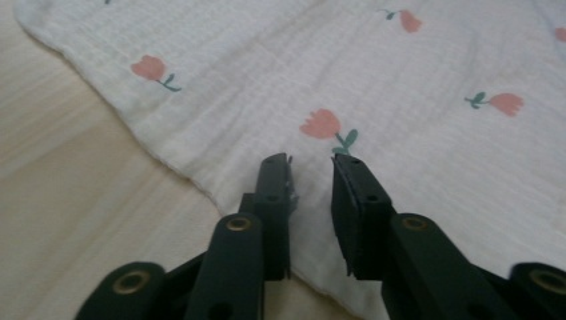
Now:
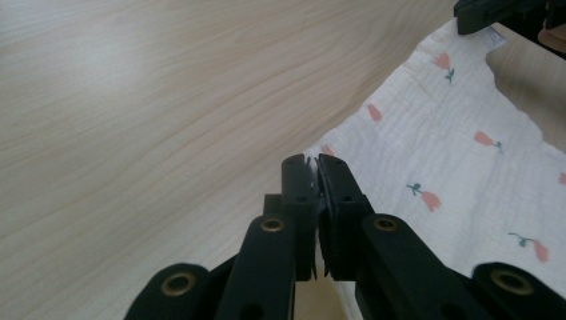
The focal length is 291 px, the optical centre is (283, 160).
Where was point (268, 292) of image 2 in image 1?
on the gripper
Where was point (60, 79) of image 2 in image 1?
out of view
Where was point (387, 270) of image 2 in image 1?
on the gripper
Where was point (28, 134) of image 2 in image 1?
out of view
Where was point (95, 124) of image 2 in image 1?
out of view
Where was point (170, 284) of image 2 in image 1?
on the gripper
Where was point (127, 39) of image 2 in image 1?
out of view
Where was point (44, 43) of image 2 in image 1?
out of view
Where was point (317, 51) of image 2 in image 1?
out of view
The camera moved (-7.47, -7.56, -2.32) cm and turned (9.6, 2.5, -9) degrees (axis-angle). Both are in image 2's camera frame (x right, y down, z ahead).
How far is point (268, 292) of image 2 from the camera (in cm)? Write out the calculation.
In image 1: it moves with the camera, so can't triangulate
Depth by eye ≈ 5.4 cm
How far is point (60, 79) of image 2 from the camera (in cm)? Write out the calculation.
In image 1: out of view, so can't triangulate
Depth by eye ≈ 18.8 cm
